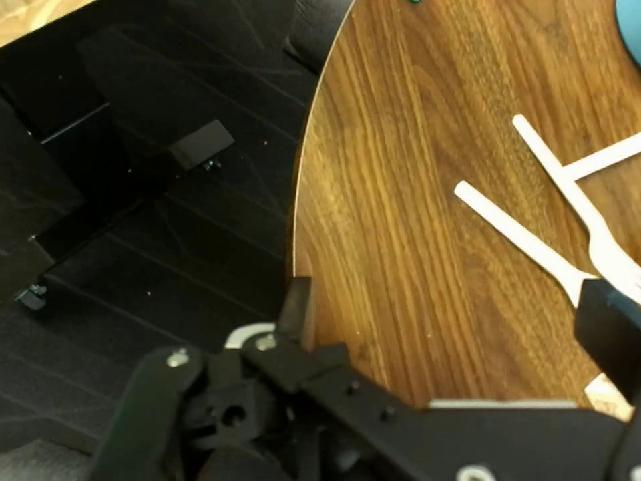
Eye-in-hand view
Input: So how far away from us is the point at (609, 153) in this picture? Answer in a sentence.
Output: From the viewpoint of this photo, the point at (609, 153) is 32.6 cm away.
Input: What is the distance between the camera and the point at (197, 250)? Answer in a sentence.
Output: From where the picture was taken, the point at (197, 250) is about 125.5 cm away.
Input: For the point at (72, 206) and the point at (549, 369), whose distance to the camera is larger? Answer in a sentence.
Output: As for the point at (72, 206) and the point at (549, 369), the farther away is the point at (72, 206).
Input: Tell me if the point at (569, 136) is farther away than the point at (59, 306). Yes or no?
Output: No.
